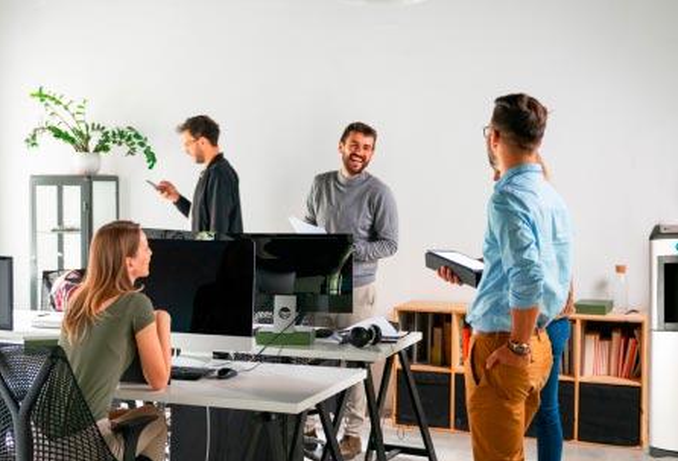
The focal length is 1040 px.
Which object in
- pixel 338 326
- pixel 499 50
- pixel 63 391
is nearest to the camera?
pixel 63 391

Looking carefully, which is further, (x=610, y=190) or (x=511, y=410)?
(x=610, y=190)

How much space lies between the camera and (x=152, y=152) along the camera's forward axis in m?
7.04

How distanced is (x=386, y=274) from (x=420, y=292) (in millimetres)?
243

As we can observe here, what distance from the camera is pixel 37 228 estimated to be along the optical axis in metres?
7.30

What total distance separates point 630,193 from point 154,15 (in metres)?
3.42

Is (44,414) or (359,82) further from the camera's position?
(359,82)

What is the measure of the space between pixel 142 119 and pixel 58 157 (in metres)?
0.76

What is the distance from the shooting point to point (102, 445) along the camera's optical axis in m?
3.33

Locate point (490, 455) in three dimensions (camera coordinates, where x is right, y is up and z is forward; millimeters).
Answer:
(475, -706, 3279)

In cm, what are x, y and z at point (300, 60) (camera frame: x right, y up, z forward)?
(-25, 110, 669)

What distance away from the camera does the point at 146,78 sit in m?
7.16

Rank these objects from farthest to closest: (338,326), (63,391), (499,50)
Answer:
(499,50) → (338,326) → (63,391)

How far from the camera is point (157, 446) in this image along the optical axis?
12.3 feet

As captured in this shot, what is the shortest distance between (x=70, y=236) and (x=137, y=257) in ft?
12.5

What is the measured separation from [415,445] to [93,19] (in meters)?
3.79

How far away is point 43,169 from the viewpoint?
7534 mm

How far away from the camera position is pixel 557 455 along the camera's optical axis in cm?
428

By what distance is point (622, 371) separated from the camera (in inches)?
227

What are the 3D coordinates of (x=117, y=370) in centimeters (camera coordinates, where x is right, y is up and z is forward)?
(-73, -46, 345)

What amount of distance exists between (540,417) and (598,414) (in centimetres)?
166

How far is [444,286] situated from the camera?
636 cm
